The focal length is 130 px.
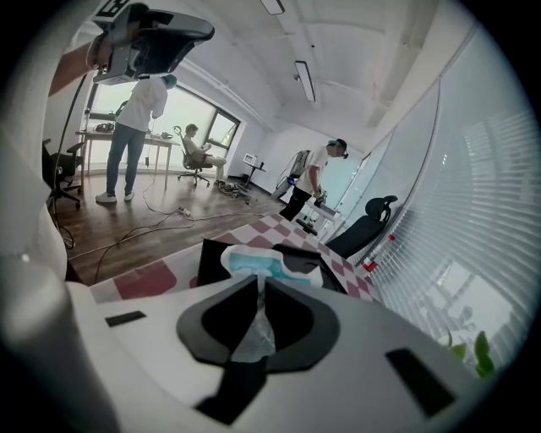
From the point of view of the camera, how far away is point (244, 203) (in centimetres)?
292.6

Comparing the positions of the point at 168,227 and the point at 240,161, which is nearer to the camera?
the point at 168,227

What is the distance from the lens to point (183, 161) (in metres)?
2.143

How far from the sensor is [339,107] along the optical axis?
2748mm

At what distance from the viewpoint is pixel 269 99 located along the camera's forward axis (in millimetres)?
3152

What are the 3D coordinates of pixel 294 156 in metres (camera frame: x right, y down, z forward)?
(0.916, -1.892, 3.716)

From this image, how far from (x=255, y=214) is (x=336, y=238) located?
6.364 ft

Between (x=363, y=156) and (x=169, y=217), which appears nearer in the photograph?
(x=169, y=217)

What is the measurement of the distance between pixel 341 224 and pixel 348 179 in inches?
118.30

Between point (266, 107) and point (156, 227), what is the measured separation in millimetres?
4331

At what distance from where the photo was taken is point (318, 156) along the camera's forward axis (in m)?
1.419

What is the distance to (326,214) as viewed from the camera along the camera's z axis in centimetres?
154.2

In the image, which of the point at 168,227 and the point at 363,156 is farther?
the point at 363,156

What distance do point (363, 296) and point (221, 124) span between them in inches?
166.80

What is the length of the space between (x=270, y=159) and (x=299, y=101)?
7.380 feet

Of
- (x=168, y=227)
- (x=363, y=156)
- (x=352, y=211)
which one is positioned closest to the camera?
(x=168, y=227)

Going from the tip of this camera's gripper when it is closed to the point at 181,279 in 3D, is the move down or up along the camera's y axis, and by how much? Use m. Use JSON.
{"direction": "down", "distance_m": 0.053}

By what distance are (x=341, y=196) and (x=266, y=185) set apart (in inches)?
98.26

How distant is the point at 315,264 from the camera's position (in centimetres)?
26.0

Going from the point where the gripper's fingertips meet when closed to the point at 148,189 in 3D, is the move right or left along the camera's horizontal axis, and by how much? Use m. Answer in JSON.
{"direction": "left", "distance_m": 1.880}

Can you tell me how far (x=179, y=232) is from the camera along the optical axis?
1306 millimetres

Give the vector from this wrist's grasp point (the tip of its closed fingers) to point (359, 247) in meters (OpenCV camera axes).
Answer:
(0.482, 0.103, 0.440)

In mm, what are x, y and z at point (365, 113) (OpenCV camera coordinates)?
(2690, -2757, 2323)

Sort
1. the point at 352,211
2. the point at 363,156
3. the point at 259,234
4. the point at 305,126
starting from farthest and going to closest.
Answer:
the point at 305,126 > the point at 363,156 > the point at 352,211 > the point at 259,234

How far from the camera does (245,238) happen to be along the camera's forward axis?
36.1 centimetres

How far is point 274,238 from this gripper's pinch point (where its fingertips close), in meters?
0.333

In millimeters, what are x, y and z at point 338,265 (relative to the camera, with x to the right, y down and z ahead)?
(303, 202, 465)
